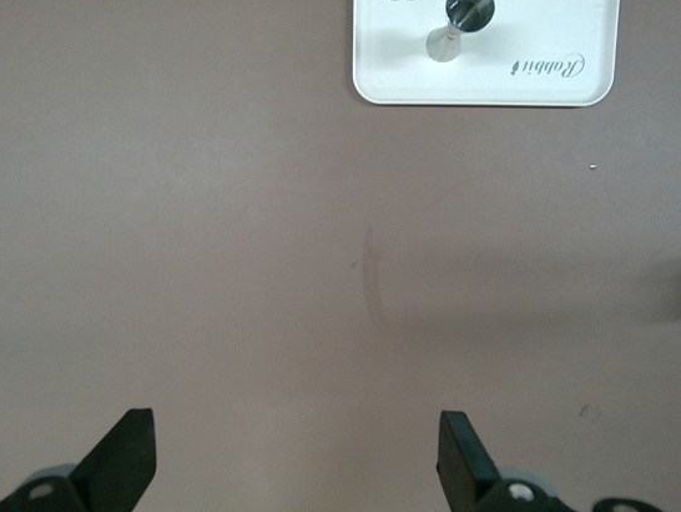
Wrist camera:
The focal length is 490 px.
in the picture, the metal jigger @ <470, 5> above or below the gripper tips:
above
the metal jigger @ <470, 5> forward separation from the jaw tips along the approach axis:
0.317m
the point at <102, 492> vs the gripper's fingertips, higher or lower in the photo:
lower
